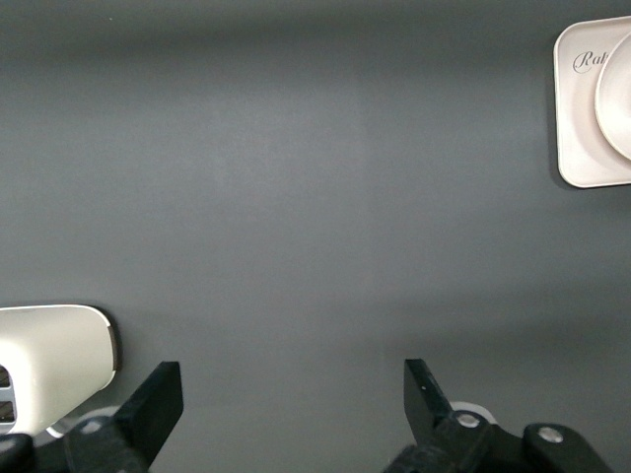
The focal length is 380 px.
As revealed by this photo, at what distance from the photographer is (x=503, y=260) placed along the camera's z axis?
55.1 cm

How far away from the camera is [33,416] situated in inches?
16.98

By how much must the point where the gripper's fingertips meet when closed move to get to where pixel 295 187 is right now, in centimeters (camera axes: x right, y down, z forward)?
(-2.3, -13.9, 39.2)

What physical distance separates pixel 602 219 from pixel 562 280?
0.337ft

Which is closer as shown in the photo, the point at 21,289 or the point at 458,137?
the point at 458,137

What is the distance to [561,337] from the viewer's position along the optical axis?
1.826 ft

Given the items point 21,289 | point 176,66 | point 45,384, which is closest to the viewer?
point 45,384

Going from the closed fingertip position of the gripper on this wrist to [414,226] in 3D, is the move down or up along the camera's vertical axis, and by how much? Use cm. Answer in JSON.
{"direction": "up", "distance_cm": 8.3}

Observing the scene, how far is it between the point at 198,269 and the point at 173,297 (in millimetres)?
59

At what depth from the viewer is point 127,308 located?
58.5cm

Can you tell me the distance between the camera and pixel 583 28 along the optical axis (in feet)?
1.693

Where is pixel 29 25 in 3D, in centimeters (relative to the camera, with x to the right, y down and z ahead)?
(-42.1, -31.4, 55.3)

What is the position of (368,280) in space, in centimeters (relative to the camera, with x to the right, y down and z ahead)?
(7.3, 5.8, 56.3)

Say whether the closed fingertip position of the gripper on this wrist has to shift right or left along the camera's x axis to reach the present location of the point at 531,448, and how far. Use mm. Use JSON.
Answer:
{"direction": "right", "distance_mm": 63}

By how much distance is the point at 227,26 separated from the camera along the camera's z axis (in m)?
0.540

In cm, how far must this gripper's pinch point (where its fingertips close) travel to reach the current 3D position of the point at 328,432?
48.3

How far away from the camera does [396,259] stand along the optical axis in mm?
558

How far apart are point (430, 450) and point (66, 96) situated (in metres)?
0.671

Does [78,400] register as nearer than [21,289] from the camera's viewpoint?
Yes

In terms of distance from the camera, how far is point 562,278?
1.803ft

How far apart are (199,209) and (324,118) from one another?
22.6cm

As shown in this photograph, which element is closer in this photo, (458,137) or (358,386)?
(458,137)

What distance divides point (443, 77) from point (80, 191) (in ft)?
1.828

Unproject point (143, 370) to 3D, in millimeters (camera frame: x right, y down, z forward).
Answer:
(-273, 202, 593)

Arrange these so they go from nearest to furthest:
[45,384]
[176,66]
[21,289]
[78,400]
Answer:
[45,384] → [78,400] → [176,66] → [21,289]

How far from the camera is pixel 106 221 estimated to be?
0.574 m

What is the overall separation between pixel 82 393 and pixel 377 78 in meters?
0.590
